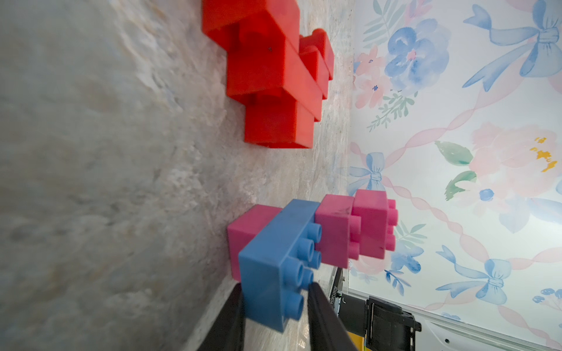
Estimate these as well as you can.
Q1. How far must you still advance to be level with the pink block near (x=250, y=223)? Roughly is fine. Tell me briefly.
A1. 0.02 m more.

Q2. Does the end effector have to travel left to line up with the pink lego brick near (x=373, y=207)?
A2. Nope.

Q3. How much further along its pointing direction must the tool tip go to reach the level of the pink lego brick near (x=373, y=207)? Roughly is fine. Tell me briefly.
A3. About 0.03 m along the axis.

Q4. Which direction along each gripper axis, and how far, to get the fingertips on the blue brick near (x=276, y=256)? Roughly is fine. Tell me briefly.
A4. 0.00 m to the left, 0.03 m up and 0.01 m back to get there.

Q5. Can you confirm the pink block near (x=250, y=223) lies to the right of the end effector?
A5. Nope.

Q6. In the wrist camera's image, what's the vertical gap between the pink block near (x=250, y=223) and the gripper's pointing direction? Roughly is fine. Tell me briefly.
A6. Moving 0.02 m up aligns it.

